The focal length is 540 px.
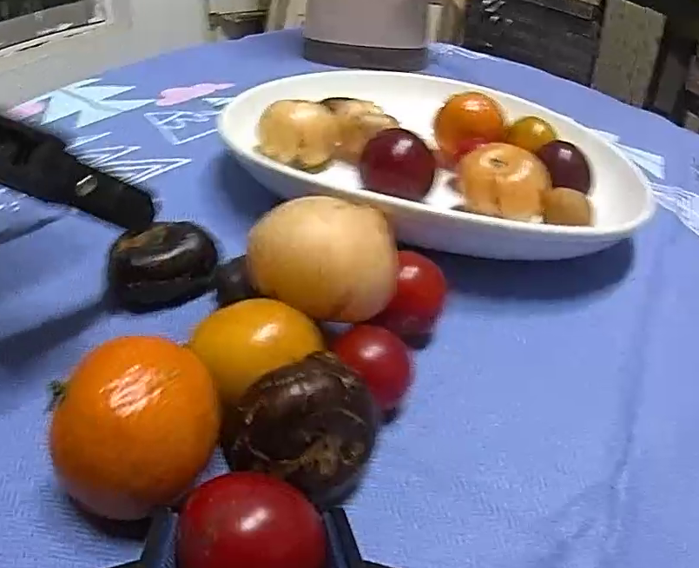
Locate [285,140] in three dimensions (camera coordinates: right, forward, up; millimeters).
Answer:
(-32, 282, 79)

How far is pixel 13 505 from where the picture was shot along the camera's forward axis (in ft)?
0.383

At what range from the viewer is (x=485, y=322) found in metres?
0.210

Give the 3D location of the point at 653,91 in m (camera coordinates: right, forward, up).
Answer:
(0.933, 1.358, 0.619)

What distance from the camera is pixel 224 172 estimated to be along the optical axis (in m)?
0.310

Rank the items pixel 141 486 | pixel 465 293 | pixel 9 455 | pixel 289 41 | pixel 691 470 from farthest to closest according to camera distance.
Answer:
pixel 289 41
pixel 465 293
pixel 691 470
pixel 9 455
pixel 141 486

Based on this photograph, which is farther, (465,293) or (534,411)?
(465,293)

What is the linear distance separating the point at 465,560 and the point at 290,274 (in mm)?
92

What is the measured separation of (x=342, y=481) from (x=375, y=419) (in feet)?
0.061

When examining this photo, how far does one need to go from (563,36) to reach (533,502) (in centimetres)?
152.2

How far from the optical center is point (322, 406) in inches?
4.73

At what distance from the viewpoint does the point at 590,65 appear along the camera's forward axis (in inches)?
51.76

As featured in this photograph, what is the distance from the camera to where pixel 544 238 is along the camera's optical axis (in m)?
0.209

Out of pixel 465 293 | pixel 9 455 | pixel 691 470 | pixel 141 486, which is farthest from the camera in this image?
pixel 465 293

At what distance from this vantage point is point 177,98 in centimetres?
45.9

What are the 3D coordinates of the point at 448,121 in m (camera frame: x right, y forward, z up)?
(0.061, 0.308, 0.098)

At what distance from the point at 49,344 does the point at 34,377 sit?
0.70 inches

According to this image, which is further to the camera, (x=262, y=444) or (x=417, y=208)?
(x=417, y=208)

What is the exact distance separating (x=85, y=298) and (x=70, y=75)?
4.536 ft

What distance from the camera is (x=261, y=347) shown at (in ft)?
0.454

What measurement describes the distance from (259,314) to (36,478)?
0.081 metres

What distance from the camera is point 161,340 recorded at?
123mm

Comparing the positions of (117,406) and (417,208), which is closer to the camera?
(117,406)
